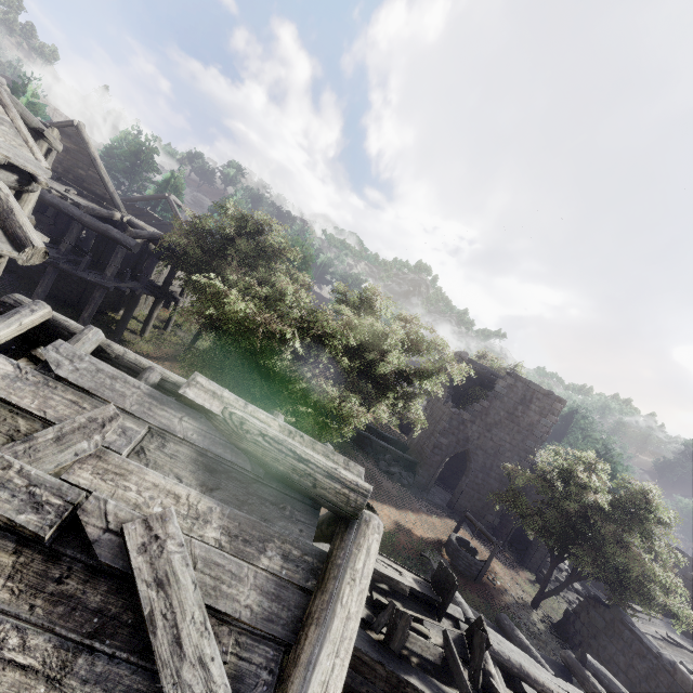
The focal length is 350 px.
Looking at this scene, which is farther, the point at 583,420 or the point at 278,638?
the point at 583,420

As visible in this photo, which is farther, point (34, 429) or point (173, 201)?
point (173, 201)

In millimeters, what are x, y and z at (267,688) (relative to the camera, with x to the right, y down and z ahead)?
(-586, 2551, 2588)

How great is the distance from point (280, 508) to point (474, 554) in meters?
16.9

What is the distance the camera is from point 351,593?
305cm

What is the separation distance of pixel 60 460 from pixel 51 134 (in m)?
13.5

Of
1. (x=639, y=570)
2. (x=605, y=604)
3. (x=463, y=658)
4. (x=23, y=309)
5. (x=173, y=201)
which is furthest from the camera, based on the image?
(x=173, y=201)

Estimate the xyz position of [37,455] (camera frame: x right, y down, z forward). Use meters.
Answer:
(-2.52, 0.89, 2.82)

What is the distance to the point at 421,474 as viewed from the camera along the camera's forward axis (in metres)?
22.2

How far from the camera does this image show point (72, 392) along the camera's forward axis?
3.34 m

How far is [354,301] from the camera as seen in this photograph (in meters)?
14.3

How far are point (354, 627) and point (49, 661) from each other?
2118 mm

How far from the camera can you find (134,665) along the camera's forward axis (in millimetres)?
2336

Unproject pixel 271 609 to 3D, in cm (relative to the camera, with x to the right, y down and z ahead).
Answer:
(-63, 221, 292)

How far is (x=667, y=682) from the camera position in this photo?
37.0 ft

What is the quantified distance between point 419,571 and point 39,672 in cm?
1409

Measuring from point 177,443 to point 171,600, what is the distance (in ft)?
4.56

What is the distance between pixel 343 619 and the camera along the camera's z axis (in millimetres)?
2891

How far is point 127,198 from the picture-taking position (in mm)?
27766

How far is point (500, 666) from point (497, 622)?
318 centimetres

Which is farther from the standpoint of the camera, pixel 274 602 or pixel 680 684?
pixel 680 684

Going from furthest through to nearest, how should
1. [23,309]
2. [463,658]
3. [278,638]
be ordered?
[463,658]
[23,309]
[278,638]

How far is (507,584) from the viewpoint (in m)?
16.1
